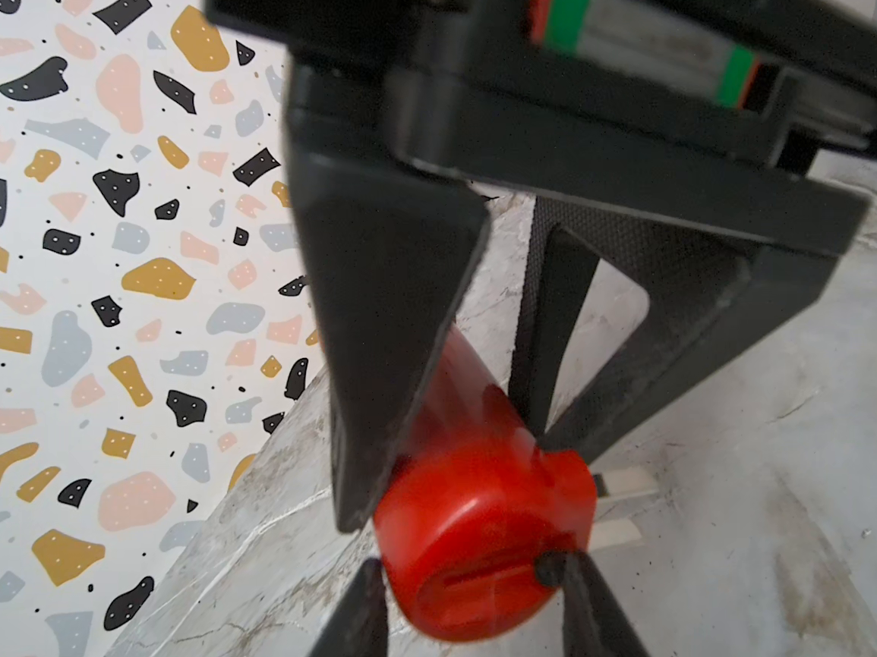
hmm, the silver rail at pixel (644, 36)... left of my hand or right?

right

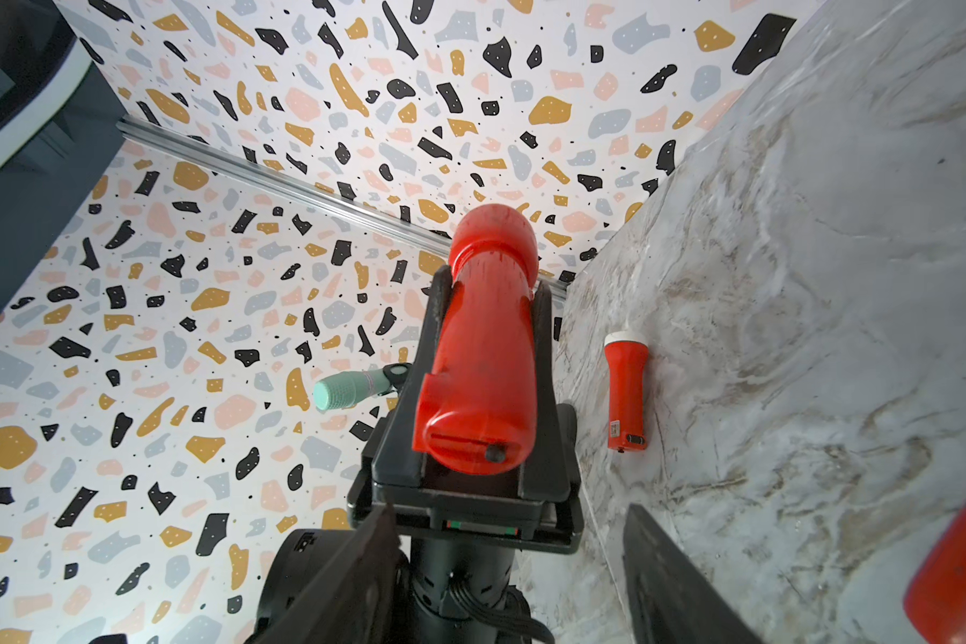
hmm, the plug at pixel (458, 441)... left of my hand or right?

left

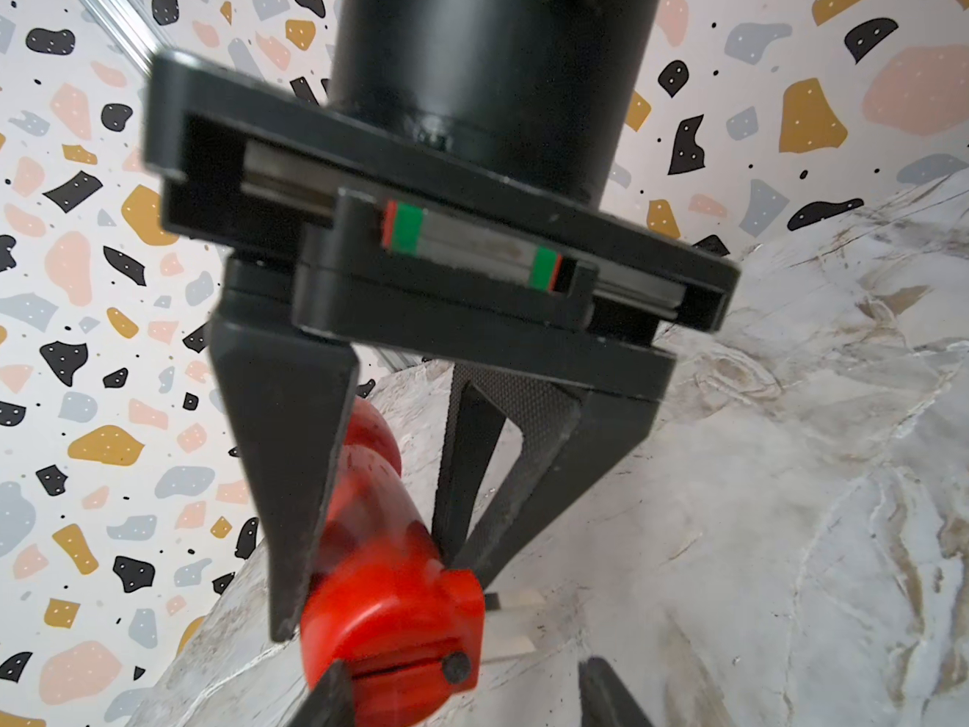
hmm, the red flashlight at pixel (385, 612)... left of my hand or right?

left

